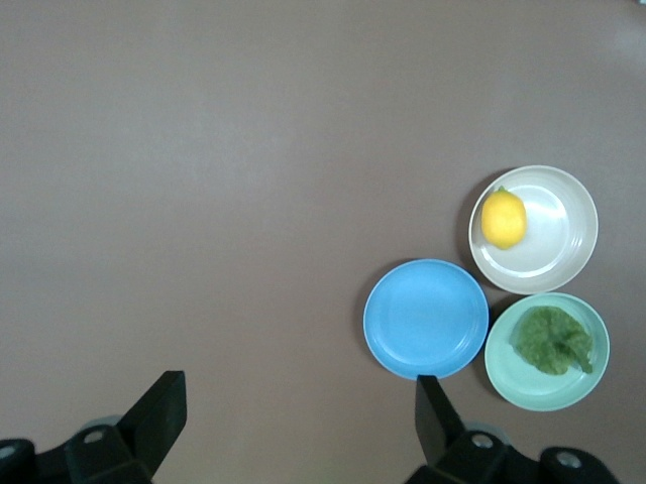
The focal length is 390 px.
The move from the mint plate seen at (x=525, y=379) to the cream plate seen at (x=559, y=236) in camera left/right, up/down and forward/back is 4 centimetres right, 24 centimetres up and 3 centimetres back.
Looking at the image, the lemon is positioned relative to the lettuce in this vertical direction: up.
